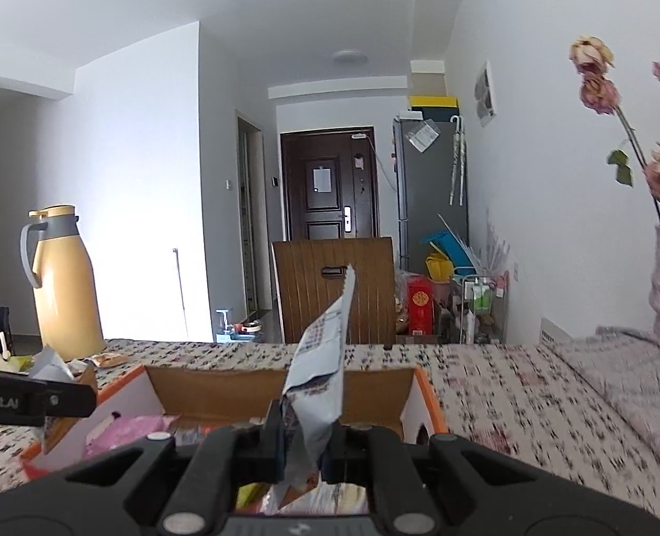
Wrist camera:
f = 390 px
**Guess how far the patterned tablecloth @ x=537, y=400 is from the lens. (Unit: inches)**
roughly 16.9in

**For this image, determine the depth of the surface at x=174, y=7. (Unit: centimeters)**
roughly 225.5cm

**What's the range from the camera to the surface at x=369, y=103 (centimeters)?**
roughly 446.7cm

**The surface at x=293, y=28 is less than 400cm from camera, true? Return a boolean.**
true

